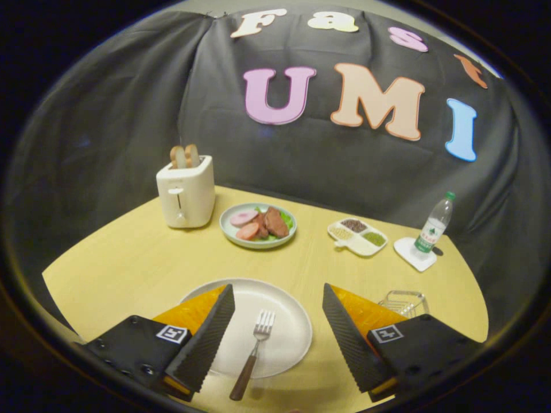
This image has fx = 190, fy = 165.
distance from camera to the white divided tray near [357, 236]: 20.2 in
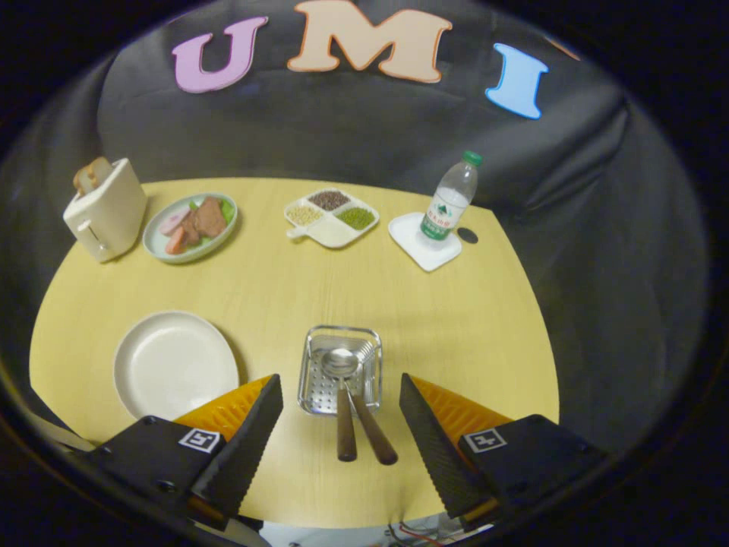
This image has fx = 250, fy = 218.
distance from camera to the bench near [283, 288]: 15.0 in
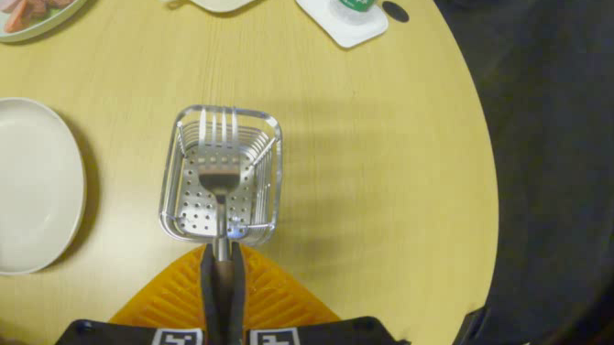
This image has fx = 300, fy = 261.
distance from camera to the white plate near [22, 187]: 8.1 in
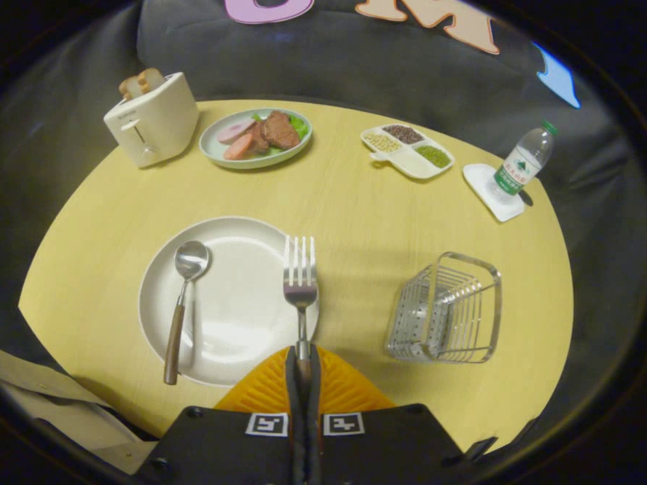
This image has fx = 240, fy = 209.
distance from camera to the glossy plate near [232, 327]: 9.2 in
